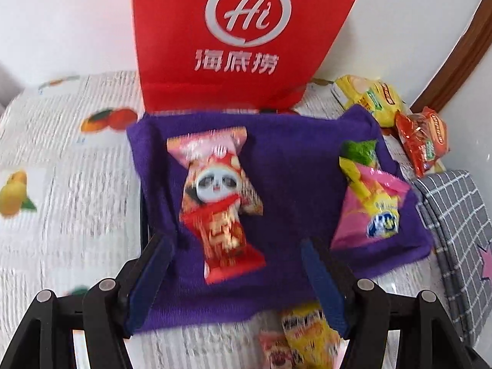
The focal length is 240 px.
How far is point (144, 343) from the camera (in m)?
0.158
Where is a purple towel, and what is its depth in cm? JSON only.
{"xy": [290, 153], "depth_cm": 29.4}
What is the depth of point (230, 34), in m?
0.211
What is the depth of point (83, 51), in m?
0.283
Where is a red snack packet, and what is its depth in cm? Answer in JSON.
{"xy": [230, 257], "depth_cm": 19.4}
